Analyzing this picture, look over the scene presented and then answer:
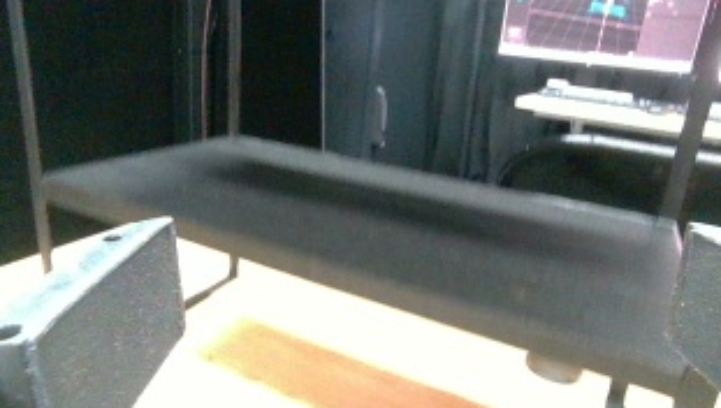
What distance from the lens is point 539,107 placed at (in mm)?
1589

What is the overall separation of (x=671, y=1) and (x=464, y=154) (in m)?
1.02

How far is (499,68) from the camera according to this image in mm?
2182

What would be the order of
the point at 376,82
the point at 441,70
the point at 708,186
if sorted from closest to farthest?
the point at 708,186 < the point at 376,82 < the point at 441,70

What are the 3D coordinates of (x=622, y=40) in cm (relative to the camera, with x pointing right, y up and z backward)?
(95.5, 59.6, -179.1)

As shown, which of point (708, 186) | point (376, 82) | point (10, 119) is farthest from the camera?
point (376, 82)

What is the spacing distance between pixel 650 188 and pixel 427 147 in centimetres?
178.6

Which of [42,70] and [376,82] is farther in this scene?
[376,82]

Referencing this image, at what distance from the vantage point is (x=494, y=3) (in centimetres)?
218.0

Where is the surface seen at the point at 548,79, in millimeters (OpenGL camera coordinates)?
(785, 518, -2070)

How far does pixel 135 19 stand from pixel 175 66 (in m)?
0.18

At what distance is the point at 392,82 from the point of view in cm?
203.8

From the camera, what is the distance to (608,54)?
182.0cm

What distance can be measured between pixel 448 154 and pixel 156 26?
4.728 ft

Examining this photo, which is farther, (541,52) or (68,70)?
(541,52)

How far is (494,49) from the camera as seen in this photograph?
2.21 metres

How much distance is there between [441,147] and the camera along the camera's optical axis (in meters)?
2.45

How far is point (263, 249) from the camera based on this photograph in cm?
26.5

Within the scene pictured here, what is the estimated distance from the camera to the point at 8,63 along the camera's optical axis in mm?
1129

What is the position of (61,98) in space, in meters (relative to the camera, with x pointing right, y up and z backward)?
(-0.747, 0.264, -1.276)

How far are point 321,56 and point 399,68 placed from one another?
0.39m

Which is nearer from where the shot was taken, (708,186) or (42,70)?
(708,186)

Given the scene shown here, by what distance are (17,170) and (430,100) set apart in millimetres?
1675
